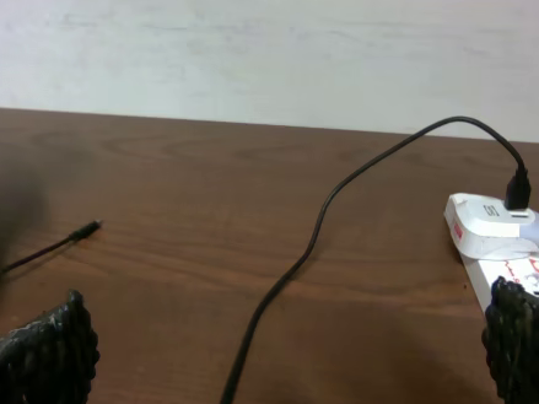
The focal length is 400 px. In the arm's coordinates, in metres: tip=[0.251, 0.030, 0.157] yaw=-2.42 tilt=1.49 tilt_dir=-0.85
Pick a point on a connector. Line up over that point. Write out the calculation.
Connector: at (518, 189)
Going straight down, the gripper lands: below the image
Offset right in the image ≈ 0.190 m
Offset up in the image ≈ 0.214 m
Image right, in the arm's axes = (cos(yaw), sin(yaw)) = (cos(-2.42), sin(-2.42)) = (-0.751, -0.661)
Image up, in the arm's axes = (-sin(yaw), cos(yaw)) = (0.661, -0.751)
Move = offset right * image right + offset up * image up = 0.190 * (-0.751, -0.661) + 0.214 * (0.661, -0.751) = (-0.001, -0.286) m
Target = tip + move = (0.251, 0.030) + (-0.001, -0.286) = (0.250, -0.256) m
Distance to move = sqrt((-0.001)^2 + (-0.286)^2) = 0.286 m
Lined up already (within 0.02 m)? 0.286 >= 0.02, so no
